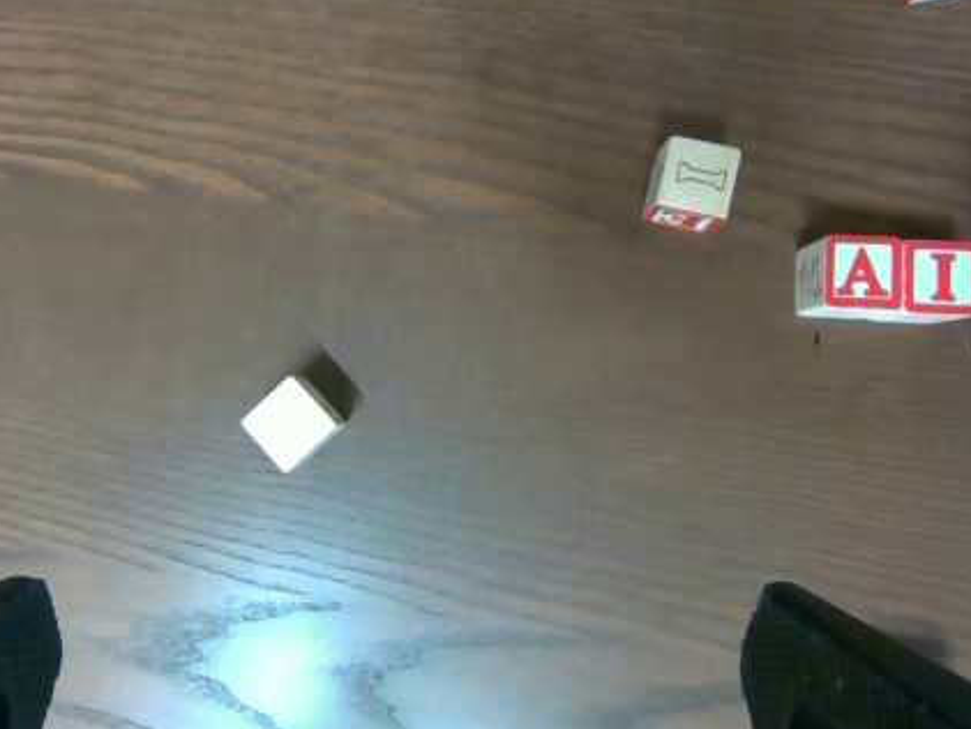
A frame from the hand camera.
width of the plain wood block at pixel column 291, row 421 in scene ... 1.3 inches
